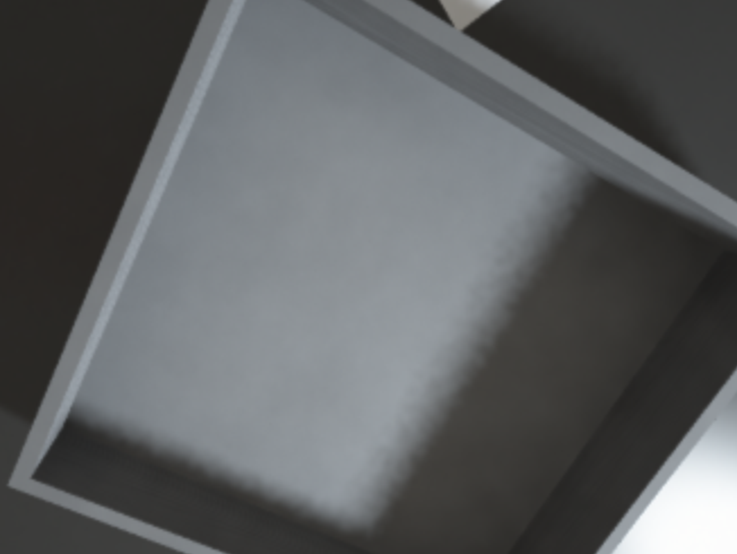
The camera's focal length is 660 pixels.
Question: How far does the bin seen at (399, 317) lie from the point of view of this shot?
Answer: approx. 35.1 centimeters

Question: Taking depth into account, what's the distance between the spot at pixel (23, 279) and the bin seen at (399, 317)?
Answer: approx. 19.2 centimeters

Question: The spot at pixel (489, 485): more than 68 centimeters from the lens or not? True or false?
Answer: false

Question: Need depth of the spot at pixel (14, 39) from the camera.
Answer: approx. 29.5 centimeters

Question: what is distance of the spot at pixel (14, 527) to the camera
Answer: approx. 33.8 centimeters

Question: camera to the spot at pixel (206, 453) distance pls
Answer: approx. 34.6 centimeters

Question: Please tell me the depth of the spot at pixel (23, 279) as seen from the camera.
Answer: approx. 31.4 centimeters

